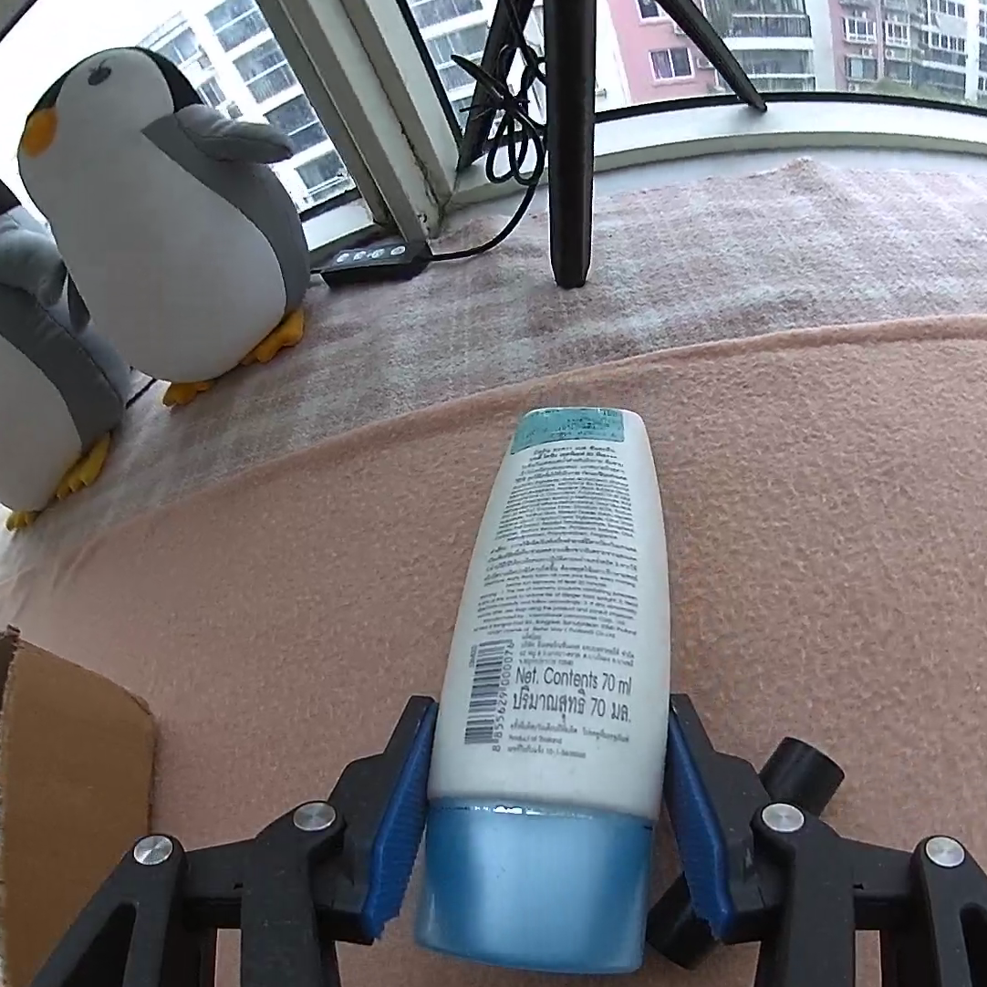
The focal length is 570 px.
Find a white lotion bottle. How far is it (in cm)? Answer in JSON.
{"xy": [555, 686], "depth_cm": 9.6}
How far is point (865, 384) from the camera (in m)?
0.152
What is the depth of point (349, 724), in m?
0.145
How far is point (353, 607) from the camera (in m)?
0.163
